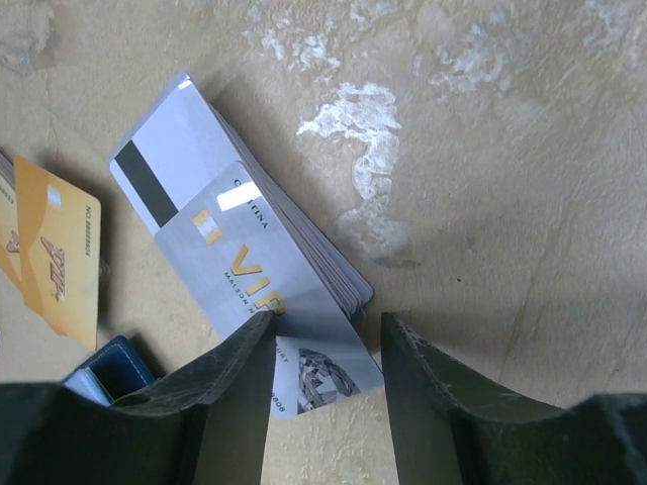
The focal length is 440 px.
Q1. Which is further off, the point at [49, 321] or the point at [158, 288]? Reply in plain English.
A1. Farther: the point at [49, 321]

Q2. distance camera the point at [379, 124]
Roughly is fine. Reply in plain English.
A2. Looks like 13 centimetres.

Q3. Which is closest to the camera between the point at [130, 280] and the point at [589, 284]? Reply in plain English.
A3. The nearer one is the point at [589, 284].

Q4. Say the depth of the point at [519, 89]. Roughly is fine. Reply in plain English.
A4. 11 centimetres or so.

